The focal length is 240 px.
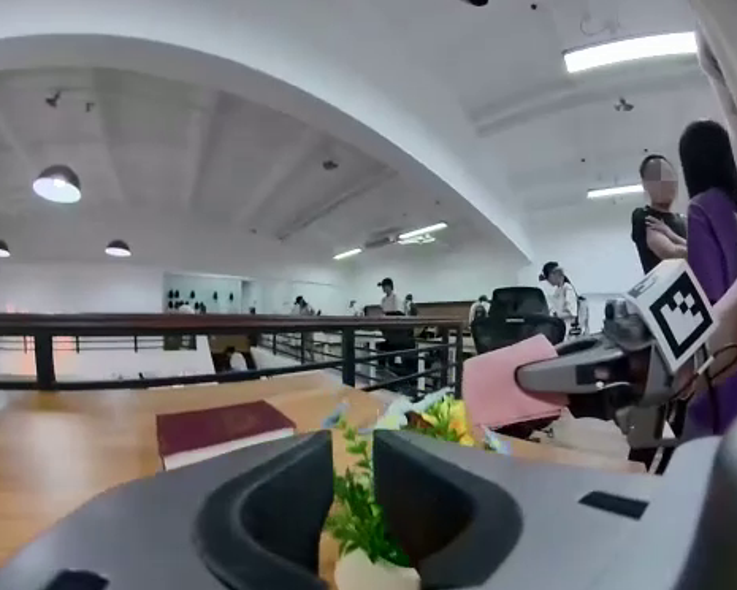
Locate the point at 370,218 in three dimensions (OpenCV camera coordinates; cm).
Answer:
(4.3, -172.3, 526.6)

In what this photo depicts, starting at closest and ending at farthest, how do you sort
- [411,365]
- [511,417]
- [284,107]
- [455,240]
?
[511,417]
[284,107]
[411,365]
[455,240]

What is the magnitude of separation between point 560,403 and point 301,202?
5185 mm

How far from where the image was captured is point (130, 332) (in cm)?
54.7

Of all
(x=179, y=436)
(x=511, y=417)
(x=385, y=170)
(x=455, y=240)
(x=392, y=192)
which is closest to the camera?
(x=511, y=417)

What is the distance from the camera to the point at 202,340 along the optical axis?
4.52 metres

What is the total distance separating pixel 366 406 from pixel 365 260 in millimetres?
6069

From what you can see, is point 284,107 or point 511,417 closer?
point 511,417

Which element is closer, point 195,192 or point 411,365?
point 411,365

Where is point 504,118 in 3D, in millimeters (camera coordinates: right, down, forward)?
(1664, -2167, 2396)

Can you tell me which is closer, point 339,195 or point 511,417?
point 511,417

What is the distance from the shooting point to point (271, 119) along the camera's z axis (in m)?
2.63

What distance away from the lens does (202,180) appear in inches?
143.11

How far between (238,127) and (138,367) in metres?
4.73

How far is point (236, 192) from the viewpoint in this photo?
4.20m

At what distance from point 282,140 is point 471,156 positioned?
98.64 inches

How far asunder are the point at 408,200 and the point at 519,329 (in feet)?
12.90

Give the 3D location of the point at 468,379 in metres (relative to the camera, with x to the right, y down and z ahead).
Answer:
(0.114, 0.094, 0.251)

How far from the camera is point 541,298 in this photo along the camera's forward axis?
1.13 metres

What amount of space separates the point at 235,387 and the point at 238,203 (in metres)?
5.11

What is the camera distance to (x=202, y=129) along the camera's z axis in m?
2.53

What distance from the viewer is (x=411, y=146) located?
157.9 cm

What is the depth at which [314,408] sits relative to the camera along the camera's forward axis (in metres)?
0.55
